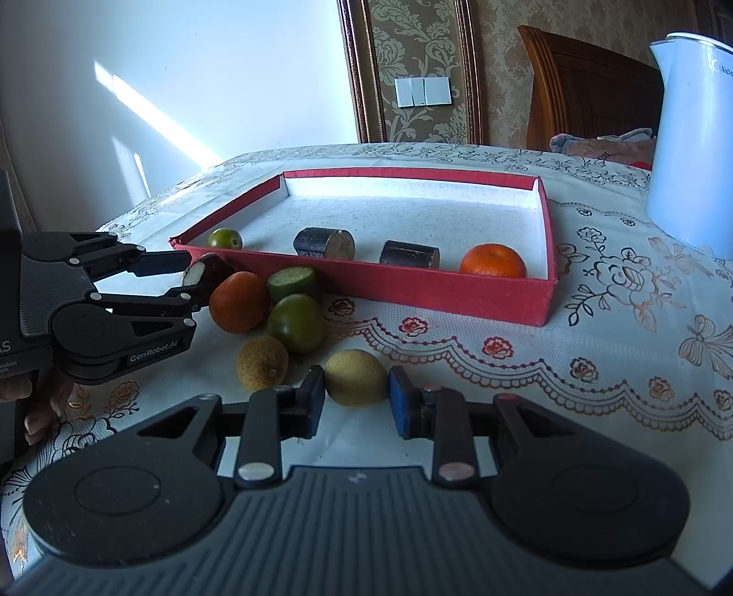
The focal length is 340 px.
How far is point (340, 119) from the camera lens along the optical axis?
0.93 metres

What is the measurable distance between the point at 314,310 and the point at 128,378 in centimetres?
14.5

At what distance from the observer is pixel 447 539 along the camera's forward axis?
0.132 ft

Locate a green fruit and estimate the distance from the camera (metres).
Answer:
(225,239), 0.296 metres

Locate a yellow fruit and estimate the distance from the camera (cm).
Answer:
(355,377), 13.5 cm

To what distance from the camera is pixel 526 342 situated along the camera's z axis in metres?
0.18

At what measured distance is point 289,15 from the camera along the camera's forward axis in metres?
0.73

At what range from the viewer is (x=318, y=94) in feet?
2.89

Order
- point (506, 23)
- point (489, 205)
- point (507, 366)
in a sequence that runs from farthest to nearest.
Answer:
point (506, 23), point (489, 205), point (507, 366)

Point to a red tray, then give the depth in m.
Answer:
(458, 294), 0.196 m

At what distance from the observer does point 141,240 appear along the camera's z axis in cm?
42.3

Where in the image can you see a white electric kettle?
(692, 151)

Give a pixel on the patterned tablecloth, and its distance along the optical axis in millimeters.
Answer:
(619, 321), 174 millimeters

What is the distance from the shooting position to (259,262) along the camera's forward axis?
0.24m

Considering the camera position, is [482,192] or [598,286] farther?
[482,192]

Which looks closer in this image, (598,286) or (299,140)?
(598,286)

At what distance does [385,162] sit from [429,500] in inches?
20.97

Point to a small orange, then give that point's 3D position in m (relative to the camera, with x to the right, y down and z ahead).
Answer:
(493, 262), at (0.083, -0.018, 0.195)

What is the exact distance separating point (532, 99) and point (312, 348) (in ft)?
4.13

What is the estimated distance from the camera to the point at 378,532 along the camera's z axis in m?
0.04

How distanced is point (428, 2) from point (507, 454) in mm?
1130

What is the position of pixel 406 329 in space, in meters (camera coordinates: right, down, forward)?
(0.030, 0.023, 0.204)

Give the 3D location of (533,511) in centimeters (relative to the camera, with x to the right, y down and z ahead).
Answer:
(2.9, 3.6, 4.2)
